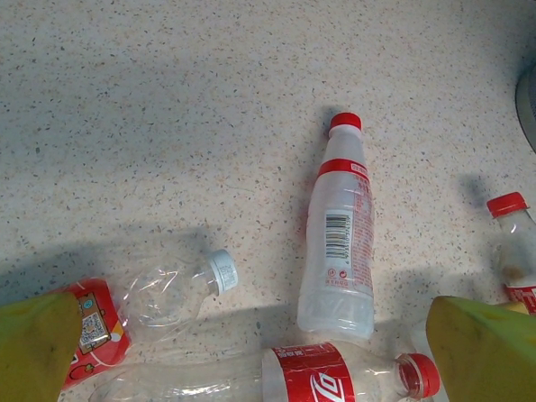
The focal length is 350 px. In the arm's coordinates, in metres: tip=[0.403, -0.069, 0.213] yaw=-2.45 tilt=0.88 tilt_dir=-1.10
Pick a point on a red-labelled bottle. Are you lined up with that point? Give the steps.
Red-labelled bottle: at (320, 375)
Where the gripper would land, going straight down: (188, 321)
Error right in the image ≈ 0.081 m
Error up in the image ≈ -0.034 m
Image right, in the arm's axes = (cos(yaw), sin(yaw)) = (cos(-2.45), sin(-2.45)) = (-0.770, -0.638)
Image up, in the arm's axes = (-sin(yaw), cos(yaw)) = (0.638, -0.770)
Move = error right × image right + error up × image up = 0.081 × (-0.770, -0.638) + (-0.034) × (0.638, -0.770) = (-0.084, -0.025) m
New position = tip + move = (0.403, -0.069) + (-0.084, -0.025) = (0.319, -0.094) m
Distance to move = √((-0.084)² + (-0.025)²) = 0.088 m
Lined up (within 0.02 m)? 0.088 ≥ 0.02, so no
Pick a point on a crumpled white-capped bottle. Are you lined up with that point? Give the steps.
Crumpled white-capped bottle: at (171, 289)
Where the gripper would land, going straight down: (188, 321)
Error right in the image ≈ -0.015 m
Error up in the image ≈ 0.023 m
Image right, in the arm's axes = (cos(yaw), sin(yaw)) = (cos(-2.45), sin(-2.45)) = (-0.770, -0.638)
Image up, in the arm's axes = (-sin(yaw), cos(yaw)) = (0.638, -0.770)
Move = error right × image right + error up × image up = -0.015 × (-0.770, -0.638) + 0.023 × (0.638, -0.770) = (0.026, -0.008) m
New position = tip + move = (0.403, -0.069) + (0.026, -0.008) = (0.429, -0.077) m
Distance to move = √(0.026² + (-0.008)²) = 0.027 m
Lined up (within 0.02 m)? 0.027 ≥ 0.02, so no
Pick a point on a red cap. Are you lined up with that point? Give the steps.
Red cap: at (346, 121)
Where the gripper would land, going straight down: (188, 321)
Error right in the image ≈ 0.135 m
Error up in the image ≈ 0.180 m
Image right, in the arm's axes = (cos(yaw), sin(yaw)) = (cos(-2.45), sin(-2.45)) = (-0.770, -0.638)
Image up, in the arm's axes = (-sin(yaw), cos(yaw)) = (0.638, -0.770)
Move = error right × image right + error up × image up = 0.135 × (-0.770, -0.638) + 0.180 × (0.638, -0.770) = (0.011, -0.225) m
New position = tip + move = (0.403, -0.069) + (0.011, -0.225) = (0.414, -0.294) m
Distance to move = √(0.011² + (-0.225)²) = 0.225 m
Lined up (within 0.02 m)? 0.225 ≥ 0.02, so no
